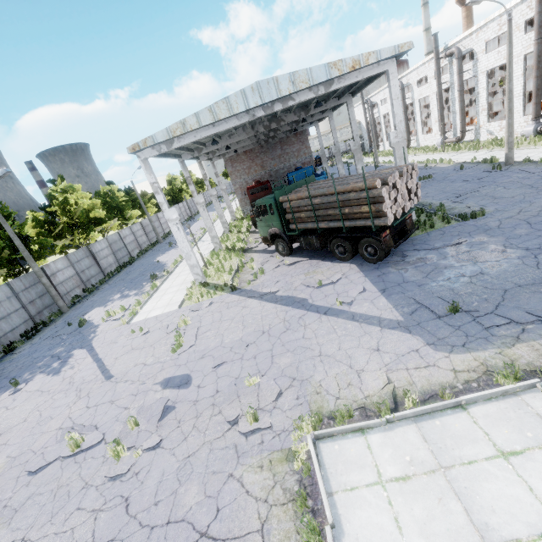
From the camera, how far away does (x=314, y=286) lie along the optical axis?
1178 cm

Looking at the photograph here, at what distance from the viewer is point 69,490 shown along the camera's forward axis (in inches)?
254

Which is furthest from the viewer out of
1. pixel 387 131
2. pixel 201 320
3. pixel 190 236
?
pixel 387 131

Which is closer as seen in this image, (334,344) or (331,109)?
(334,344)

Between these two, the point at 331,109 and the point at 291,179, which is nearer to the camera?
the point at 331,109

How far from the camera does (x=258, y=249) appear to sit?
20.1 metres

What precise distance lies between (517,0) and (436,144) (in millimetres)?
16059

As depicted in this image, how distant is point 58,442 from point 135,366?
3.07m

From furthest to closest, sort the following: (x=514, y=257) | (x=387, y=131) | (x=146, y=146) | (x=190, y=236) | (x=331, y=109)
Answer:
(x=387, y=131) > (x=190, y=236) > (x=331, y=109) > (x=146, y=146) > (x=514, y=257)

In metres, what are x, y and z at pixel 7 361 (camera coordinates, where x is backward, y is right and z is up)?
(-15.58, -15.16, -5.18)

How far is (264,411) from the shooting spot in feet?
22.1

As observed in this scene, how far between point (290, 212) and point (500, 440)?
11.9 meters

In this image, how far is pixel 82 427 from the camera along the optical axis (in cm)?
829

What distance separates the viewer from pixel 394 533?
402 centimetres

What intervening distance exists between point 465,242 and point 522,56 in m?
27.1

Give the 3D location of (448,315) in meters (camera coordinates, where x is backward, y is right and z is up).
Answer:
(-7.72, 5.05, -1.27)

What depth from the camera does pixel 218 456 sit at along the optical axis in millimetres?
6027

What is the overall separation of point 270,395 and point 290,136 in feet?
105

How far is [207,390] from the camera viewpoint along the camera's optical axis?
8055mm

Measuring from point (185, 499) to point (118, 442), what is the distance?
2.61 meters

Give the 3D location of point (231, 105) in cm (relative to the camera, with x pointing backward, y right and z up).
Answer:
(-1295, -188, 791)

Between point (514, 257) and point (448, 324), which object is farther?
point (514, 257)

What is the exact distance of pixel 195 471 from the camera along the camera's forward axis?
5.89m
